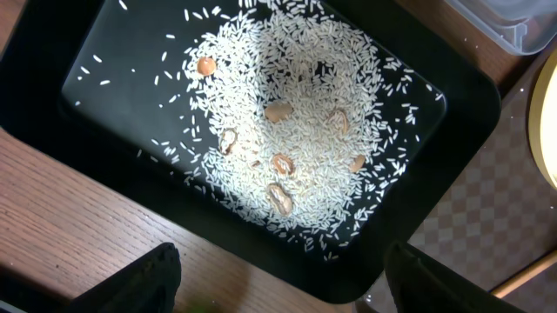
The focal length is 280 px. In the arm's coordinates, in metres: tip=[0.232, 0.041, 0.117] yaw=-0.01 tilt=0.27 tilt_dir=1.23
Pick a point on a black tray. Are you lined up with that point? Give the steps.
Black tray: pixel (37, 120)
Going straight down, the gripper lands at: (265, 168)
Offset right in the image ≈ -0.147 m
Offset up in the image ≈ 0.037 m
Image right, in the arm's axes = (cos(yaw), sin(yaw)) = (cos(-0.01), sin(-0.01)) = (1.000, -0.010)
Image up, in the arm's axes = (-sin(yaw), cos(yaw)) = (0.010, 1.000)
Move = offset right · image right + offset up · image up = -0.147 · (1.000, -0.010) + 0.037 · (0.010, 1.000) = (-0.147, 0.038) m
New position = tip + move = (0.232, 0.041) + (-0.147, 0.038) = (0.085, 0.079) m
Distance to move = √((-0.147)² + 0.038²) = 0.152 m
Lined up (within 0.02 m)? 0.152 ≥ 0.02, so no
